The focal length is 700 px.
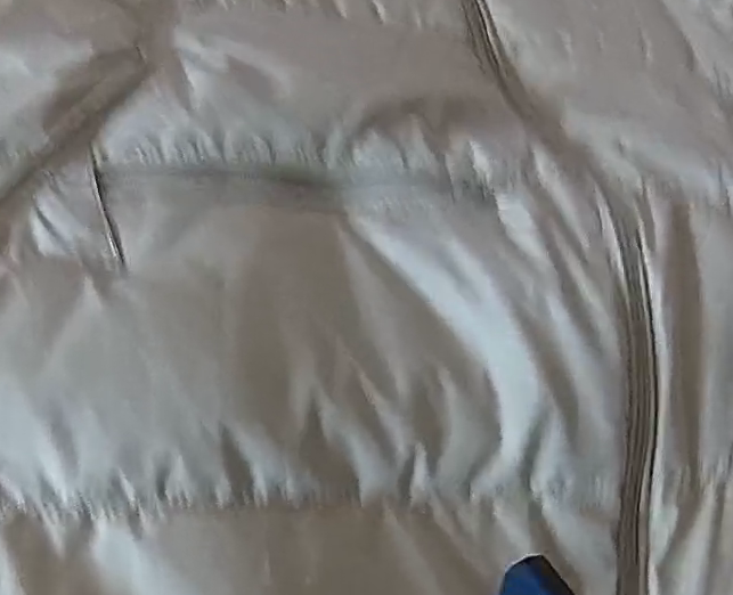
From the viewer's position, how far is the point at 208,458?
0.506ft

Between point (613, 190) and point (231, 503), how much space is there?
6.35 inches

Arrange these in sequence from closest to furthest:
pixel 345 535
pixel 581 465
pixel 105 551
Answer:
pixel 105 551 → pixel 345 535 → pixel 581 465

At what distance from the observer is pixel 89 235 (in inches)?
6.80

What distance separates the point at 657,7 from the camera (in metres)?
0.350

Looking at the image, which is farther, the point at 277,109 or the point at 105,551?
the point at 277,109

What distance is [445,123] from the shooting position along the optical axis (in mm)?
224

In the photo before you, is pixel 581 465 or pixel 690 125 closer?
pixel 581 465

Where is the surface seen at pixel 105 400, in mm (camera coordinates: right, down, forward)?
(-60, 24, 152)

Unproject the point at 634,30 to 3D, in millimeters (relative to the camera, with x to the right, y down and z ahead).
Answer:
(142, -136, 324)

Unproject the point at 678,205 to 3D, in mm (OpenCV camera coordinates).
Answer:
(115, -35, 238)

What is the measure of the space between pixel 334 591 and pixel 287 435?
0.038 m

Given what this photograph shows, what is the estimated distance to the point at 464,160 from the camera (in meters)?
0.217

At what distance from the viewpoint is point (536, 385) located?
0.187 meters

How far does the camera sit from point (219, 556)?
0.146 meters

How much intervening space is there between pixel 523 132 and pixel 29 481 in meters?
0.187

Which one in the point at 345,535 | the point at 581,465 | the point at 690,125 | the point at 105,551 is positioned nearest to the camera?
the point at 105,551

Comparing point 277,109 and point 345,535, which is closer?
point 345,535

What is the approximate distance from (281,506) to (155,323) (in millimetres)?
53

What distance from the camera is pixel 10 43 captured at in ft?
0.676

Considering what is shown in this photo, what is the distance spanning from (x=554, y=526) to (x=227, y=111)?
0.490ft

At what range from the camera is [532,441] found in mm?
185

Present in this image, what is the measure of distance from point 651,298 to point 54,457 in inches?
7.05
